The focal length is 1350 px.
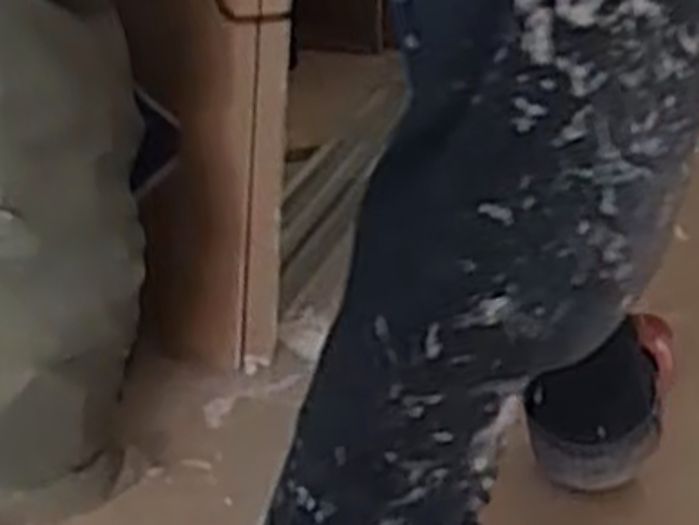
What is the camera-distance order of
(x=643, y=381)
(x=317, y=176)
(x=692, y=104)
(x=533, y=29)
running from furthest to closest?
1. (x=317, y=176)
2. (x=643, y=381)
3. (x=692, y=104)
4. (x=533, y=29)

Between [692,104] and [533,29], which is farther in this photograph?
[692,104]

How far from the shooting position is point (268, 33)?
1.21m

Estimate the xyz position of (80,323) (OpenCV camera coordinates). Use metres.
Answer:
(-0.245, 0.055, 1.214)

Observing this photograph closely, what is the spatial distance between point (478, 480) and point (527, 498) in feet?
1.44

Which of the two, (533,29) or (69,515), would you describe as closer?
(533,29)

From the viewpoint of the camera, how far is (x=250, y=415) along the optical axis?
1.40m

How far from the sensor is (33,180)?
3.968ft

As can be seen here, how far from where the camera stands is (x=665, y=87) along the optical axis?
789 millimetres

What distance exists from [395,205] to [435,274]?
0.05 metres

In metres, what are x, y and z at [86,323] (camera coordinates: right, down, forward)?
(-0.240, 0.055, 1.216)

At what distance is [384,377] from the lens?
83.3 cm

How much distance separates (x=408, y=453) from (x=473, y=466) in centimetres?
4.5

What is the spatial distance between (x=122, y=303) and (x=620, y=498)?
0.51 m

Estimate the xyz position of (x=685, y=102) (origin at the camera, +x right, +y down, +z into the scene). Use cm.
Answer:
(19.7, -9.4, 80.7)

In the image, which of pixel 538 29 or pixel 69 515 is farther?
pixel 69 515

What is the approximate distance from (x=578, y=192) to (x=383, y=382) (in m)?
0.17

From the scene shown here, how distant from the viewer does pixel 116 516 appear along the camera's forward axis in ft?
4.27

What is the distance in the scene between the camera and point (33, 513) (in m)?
1.27

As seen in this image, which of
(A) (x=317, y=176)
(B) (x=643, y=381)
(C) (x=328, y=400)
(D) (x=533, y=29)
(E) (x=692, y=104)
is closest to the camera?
(D) (x=533, y=29)

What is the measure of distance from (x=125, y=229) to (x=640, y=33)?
641mm

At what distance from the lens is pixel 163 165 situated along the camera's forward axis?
149.8 cm

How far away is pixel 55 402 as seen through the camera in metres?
1.22
